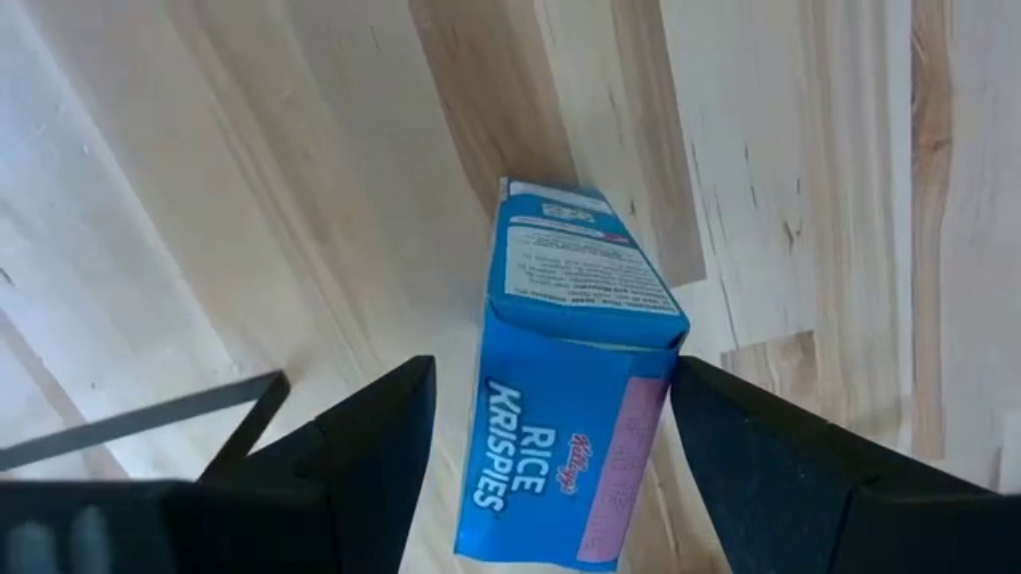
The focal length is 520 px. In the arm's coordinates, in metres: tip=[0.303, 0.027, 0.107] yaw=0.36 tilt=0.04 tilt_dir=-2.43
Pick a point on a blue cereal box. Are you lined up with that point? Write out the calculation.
Blue cereal box: pixel (586, 321)
Where the gripper would land: (561, 381)
Offset right in the image ≈ 0.005 m
Offset up in the image ≈ 0.016 m
Image right, in the arm's axes = (cos(yaw), sin(yaw)) = (cos(0.36), sin(0.36)) = (0.936, 0.352)
Image up, in the arm's axes = (-sin(yaw), cos(yaw)) = (-0.352, 0.936)
Move = offset right × image right + offset up × image up = 0.005 × (0.936, 0.352) + 0.016 × (-0.352, 0.936) = (-0.001, 0.017) m
Goal = tip + move = (0.303, 0.027) + (-0.001, 0.017) = (0.302, 0.044) m
Length of the move = √((-0.001)² + 0.017²) = 0.017 m
Lined up (within 0.02 m)? 0.017 < 0.02, so yes
